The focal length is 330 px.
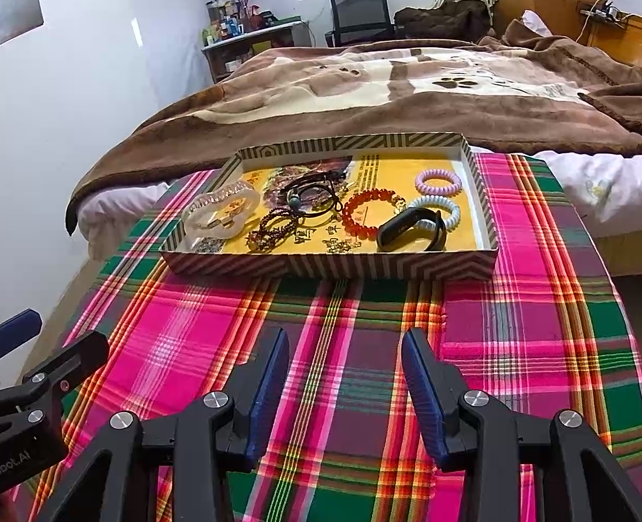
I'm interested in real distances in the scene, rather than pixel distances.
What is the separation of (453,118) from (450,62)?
2.107ft

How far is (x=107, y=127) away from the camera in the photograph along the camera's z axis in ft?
4.323

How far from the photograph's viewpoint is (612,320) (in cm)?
18.5

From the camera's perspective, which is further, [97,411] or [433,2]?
[433,2]

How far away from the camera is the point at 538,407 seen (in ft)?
0.536

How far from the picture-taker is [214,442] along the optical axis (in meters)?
0.065

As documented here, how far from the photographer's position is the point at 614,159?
421mm

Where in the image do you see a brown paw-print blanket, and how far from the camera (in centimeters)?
(398, 96), 74.7 centimeters

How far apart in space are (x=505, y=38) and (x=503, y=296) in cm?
187.3

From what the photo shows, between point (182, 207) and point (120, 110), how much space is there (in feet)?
4.841

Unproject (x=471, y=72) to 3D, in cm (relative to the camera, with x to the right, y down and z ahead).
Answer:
(51.0, -65.2, 90.2)

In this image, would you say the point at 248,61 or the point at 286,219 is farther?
the point at 248,61

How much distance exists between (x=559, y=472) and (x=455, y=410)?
3.3cm

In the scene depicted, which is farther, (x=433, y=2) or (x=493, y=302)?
(x=433, y=2)

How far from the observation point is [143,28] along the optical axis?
1381 mm

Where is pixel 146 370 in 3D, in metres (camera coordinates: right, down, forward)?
(-0.157, 0.097, 0.251)

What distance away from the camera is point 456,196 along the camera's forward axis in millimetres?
334

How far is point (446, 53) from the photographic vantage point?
4.070 ft
